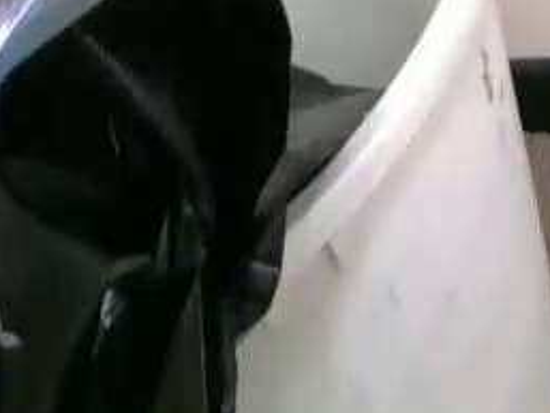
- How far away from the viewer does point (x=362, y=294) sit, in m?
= 0.215
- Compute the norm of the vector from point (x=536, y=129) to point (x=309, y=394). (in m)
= 0.375
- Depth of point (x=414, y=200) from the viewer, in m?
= 0.213
